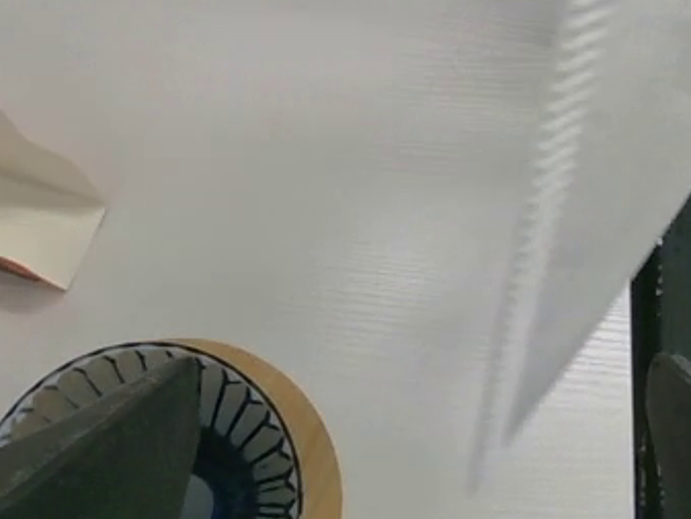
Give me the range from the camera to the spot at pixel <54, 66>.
0.503 m, roughly.
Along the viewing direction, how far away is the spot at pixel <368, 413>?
0.437 m, roughly.
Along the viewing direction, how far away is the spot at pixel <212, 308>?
I'd say 0.455 m.
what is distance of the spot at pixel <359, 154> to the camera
It's 0.487 m away.
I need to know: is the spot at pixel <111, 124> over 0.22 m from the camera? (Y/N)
Y
